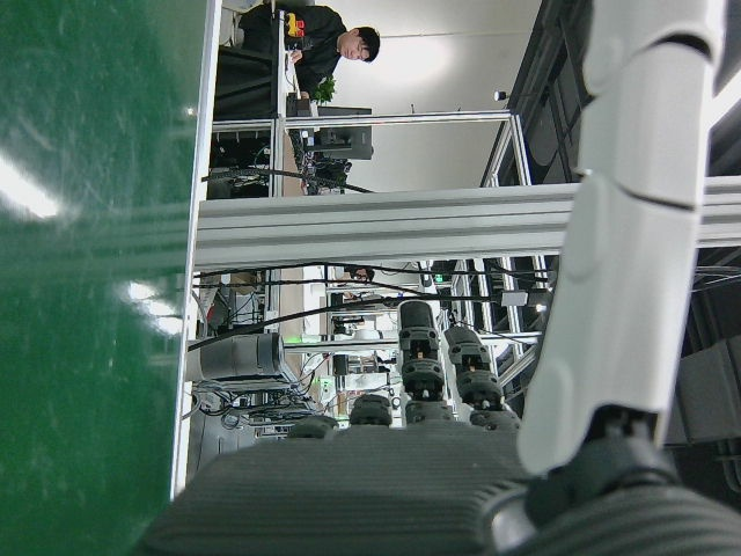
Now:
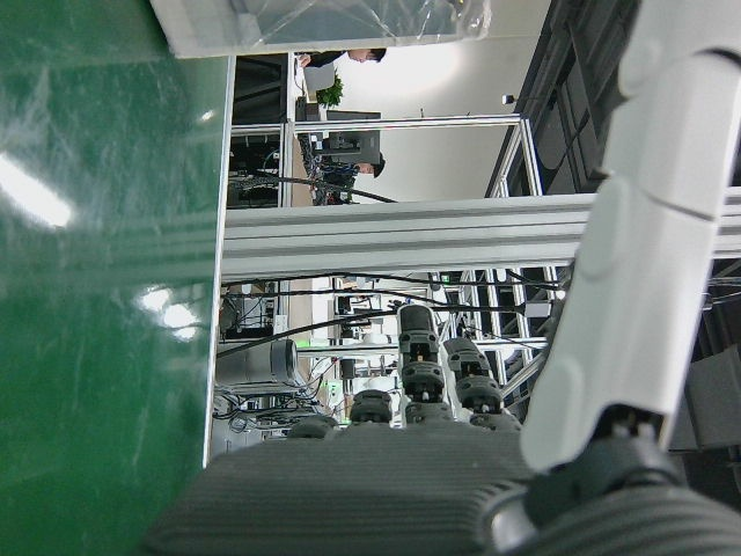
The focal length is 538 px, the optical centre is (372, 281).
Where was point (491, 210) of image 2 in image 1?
[480, 199]
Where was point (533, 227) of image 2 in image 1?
[522, 216]
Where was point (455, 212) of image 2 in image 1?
[444, 201]
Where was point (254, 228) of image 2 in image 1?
[240, 218]
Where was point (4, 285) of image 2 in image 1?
out of view
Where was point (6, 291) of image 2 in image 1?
out of view
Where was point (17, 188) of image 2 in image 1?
out of view
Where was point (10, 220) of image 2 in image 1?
out of view
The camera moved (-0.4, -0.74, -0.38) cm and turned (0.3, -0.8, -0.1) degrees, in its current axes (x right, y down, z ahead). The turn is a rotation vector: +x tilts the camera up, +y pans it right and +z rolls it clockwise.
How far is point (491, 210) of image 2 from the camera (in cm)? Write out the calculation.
Same point in image 1: (480, 199)
Lens distortion: small
Corrected for the turn = (480, 199) rotated by (-0.3, 0.8, 0.1) degrees = (488, 202)
Disparity in y = 202 - 210 = -8 px, too small to triangulate
Depth by eye ≈ 50.4 cm
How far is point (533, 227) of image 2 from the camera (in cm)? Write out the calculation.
Same point in image 1: (522, 216)
Lens distortion: small
Corrected for the turn = (522, 216) rotated by (-0.3, 0.8, 0.1) degrees = (530, 219)
Disparity in y = 219 - 227 = -8 px, too small to triangulate
Depth by eye ≈ 49.9 cm
